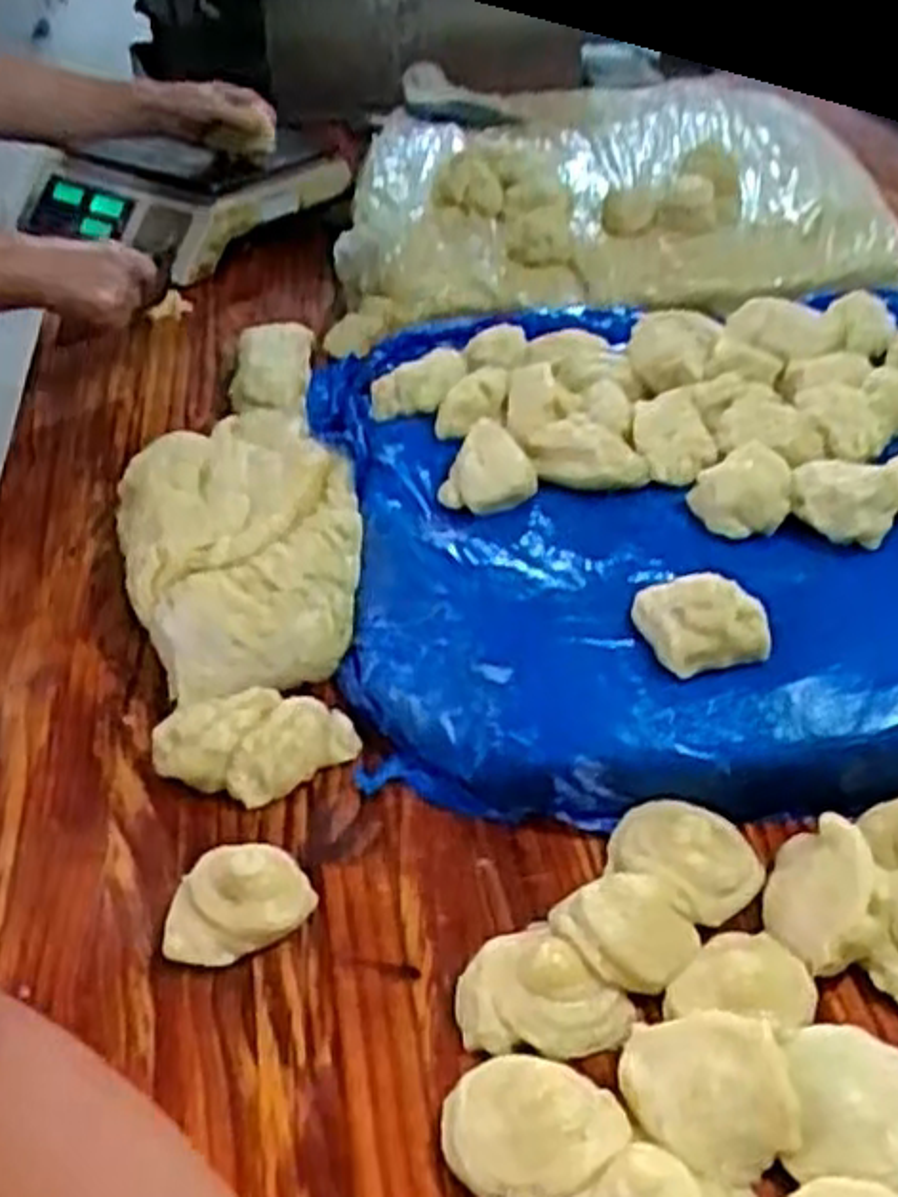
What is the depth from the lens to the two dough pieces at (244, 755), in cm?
79.8
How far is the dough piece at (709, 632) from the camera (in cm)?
77.1
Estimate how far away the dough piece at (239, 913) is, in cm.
70.0
